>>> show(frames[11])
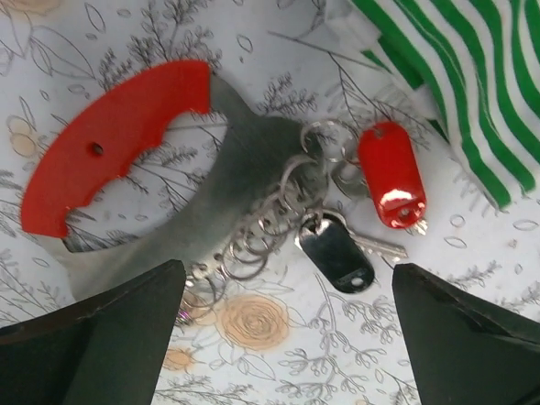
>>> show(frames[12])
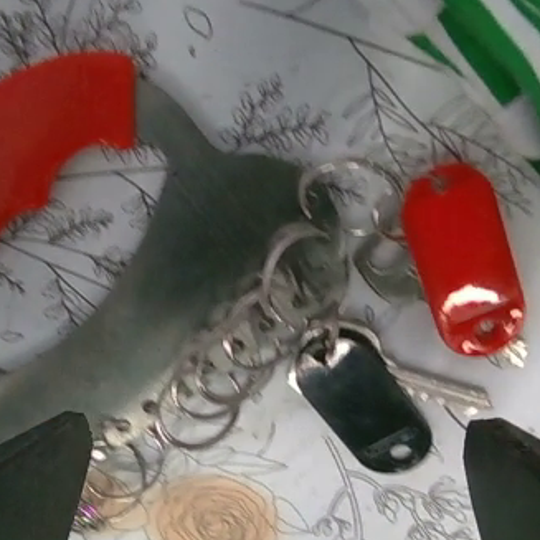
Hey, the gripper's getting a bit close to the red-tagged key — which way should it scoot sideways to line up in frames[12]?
Right.
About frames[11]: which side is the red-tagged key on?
Right.
